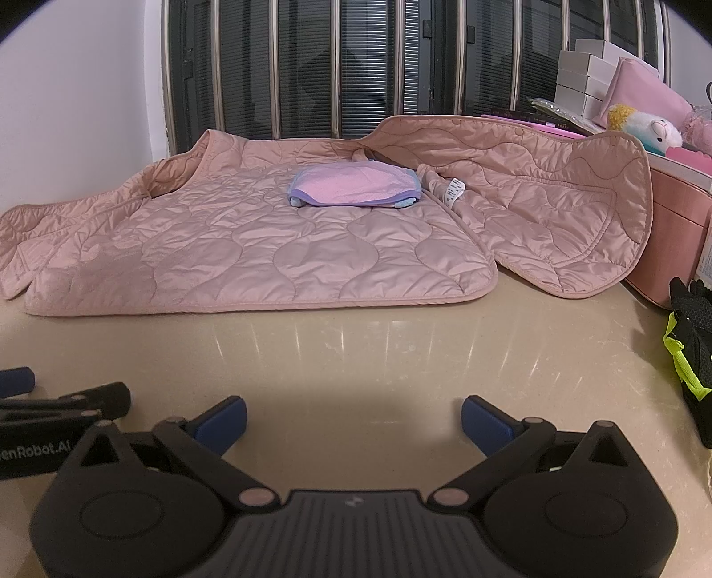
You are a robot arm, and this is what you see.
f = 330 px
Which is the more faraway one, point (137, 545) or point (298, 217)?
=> Point (298, 217)
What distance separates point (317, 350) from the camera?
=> 0.194 m
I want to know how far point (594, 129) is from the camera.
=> 0.360 m
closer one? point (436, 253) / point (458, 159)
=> Point (436, 253)
